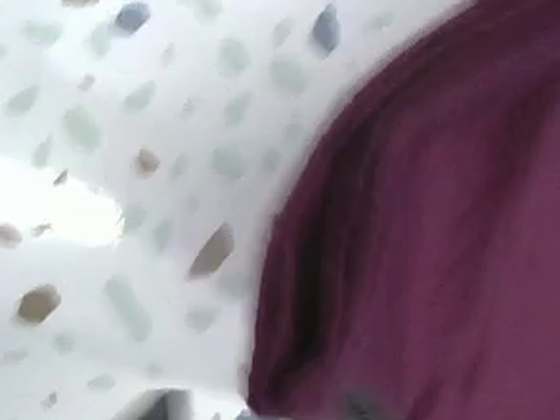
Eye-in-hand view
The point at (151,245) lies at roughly 13.2 inches from the camera.
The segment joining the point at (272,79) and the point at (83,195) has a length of 3.9 inches.
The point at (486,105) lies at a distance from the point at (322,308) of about 4.9 inches.
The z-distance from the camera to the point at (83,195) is 13.1 inches.
